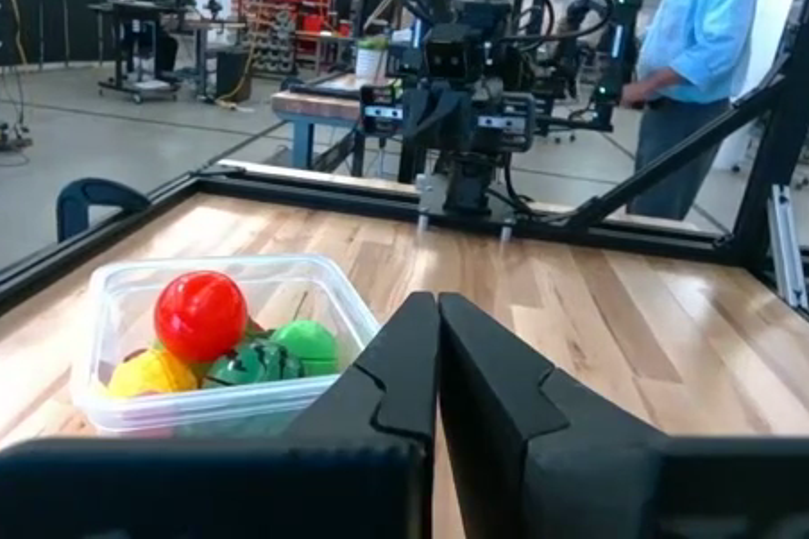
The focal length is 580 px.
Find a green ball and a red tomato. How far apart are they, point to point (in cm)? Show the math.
Green ball: at (258, 360), depth ≈ 32.0 cm
Red tomato: at (199, 312), depth ≈ 33.0 cm
Difference in the image plane ≈ 4.4 cm
Depth difference = 33.0 − 32.0 = 1.0 cm
Total distance = √(difference in the image plane² + depth difference²) = √(4.4² + 1.0²) = 4.5 cm
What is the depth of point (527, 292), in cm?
58.6
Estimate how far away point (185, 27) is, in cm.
475.9
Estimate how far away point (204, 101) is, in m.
5.299
